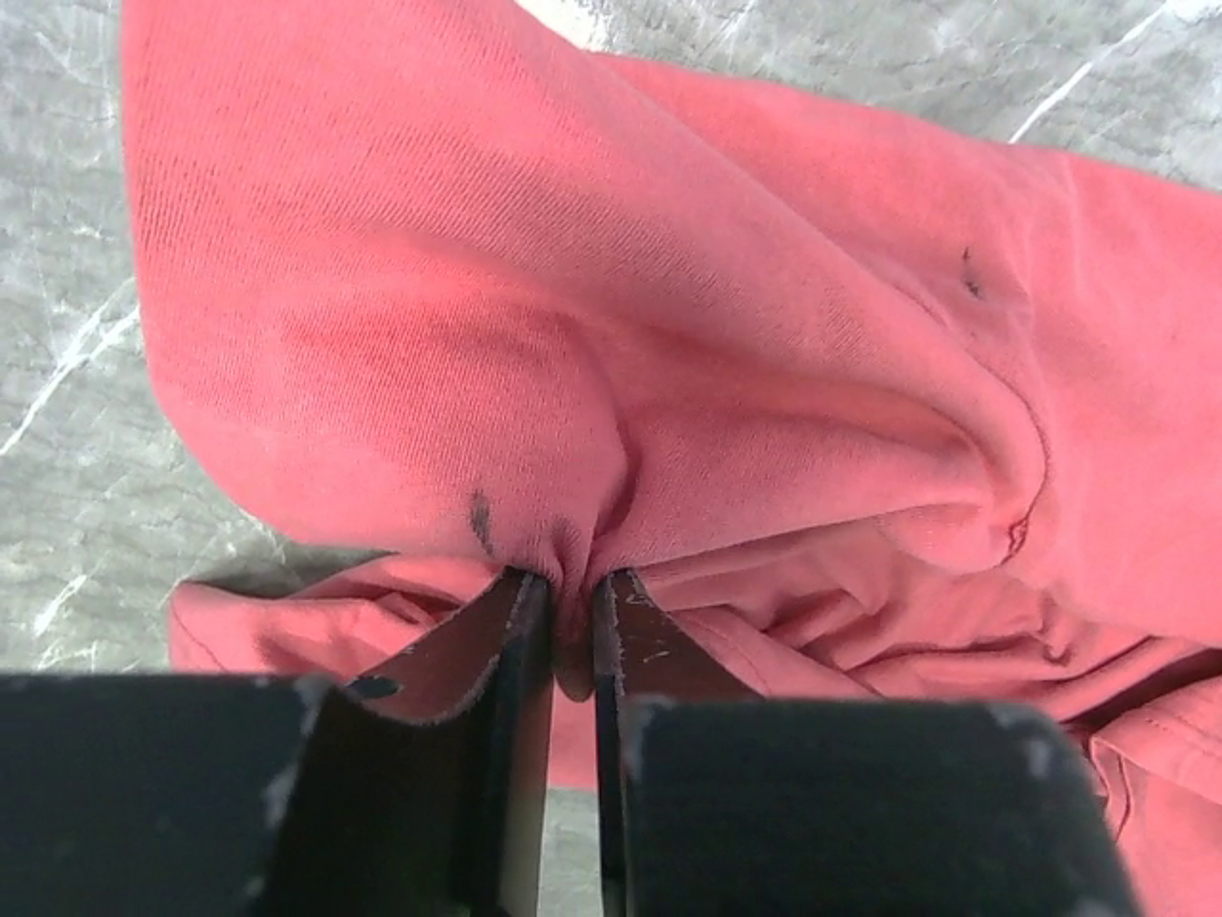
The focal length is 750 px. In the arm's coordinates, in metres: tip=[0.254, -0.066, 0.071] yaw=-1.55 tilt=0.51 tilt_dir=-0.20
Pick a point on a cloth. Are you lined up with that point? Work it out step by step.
Cloth: at (669, 344)
Where the gripper would land: (578, 552)
Offset right in the image ≈ 0.019 m
Offset up in the image ≈ 0.040 m
Image right, in the arm's axes = (cos(yaw), sin(yaw)) = (cos(-1.55), sin(-1.55)) = (0.021, -1.000)
Image up, in the arm's axes = (-sin(yaw), cos(yaw)) = (1.000, 0.021)
Move = offset right × image right + offset up × image up = 0.019 × (0.021, -1.000) + 0.040 × (1.000, 0.021) = (0.040, -0.018) m
Target = tip + move = (0.254, -0.066) + (0.040, -0.018) = (0.294, -0.084) m
Length of the move = √(0.040² + (-0.018)²) = 0.044 m
Lined up (within 0.02 m)? 0.044 ≥ 0.02, so no
